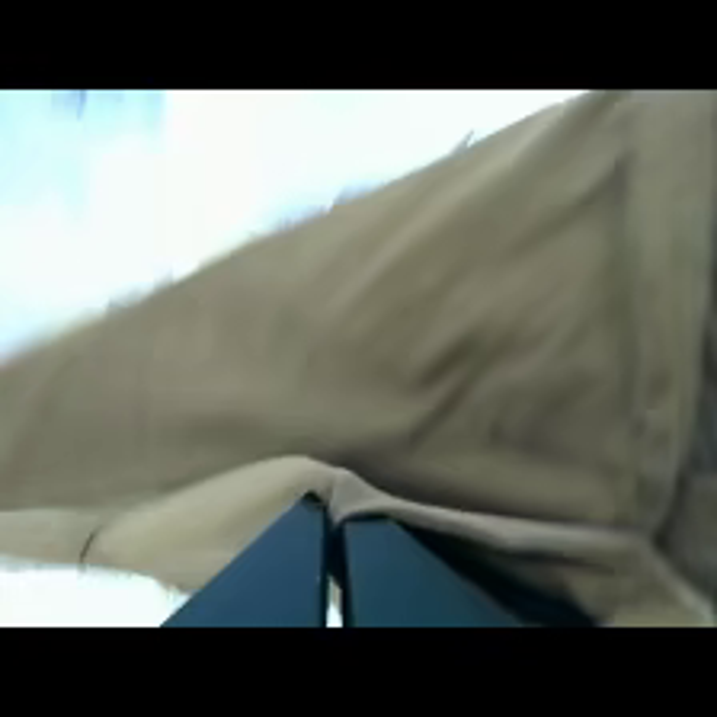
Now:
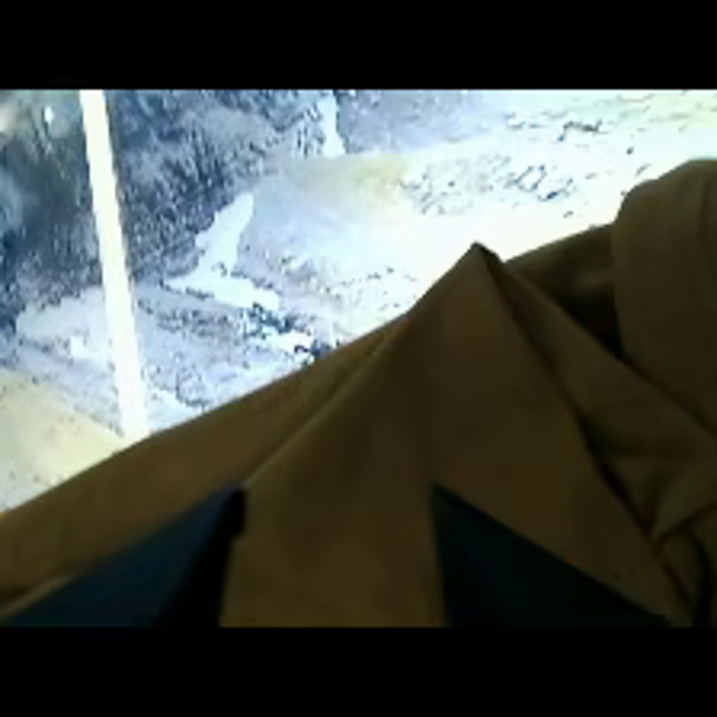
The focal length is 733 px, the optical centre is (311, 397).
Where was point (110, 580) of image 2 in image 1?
on the gripper
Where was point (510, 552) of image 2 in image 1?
on the gripper
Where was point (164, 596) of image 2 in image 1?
on the gripper
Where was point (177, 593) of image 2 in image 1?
on the gripper
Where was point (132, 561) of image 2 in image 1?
on the gripper
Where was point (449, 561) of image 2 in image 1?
on the gripper
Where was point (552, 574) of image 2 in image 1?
on the gripper
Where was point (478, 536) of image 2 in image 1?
on the gripper
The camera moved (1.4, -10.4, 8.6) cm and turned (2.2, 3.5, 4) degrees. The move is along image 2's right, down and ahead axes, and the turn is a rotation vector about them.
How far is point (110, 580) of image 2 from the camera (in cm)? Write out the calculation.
Same point in image 1: it moves with the camera, so can't triangulate
Depth ≈ 11.7 cm
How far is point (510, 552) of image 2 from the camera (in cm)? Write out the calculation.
Same point in image 1: it moves with the camera, so can't triangulate
Depth ≈ 12.8 cm
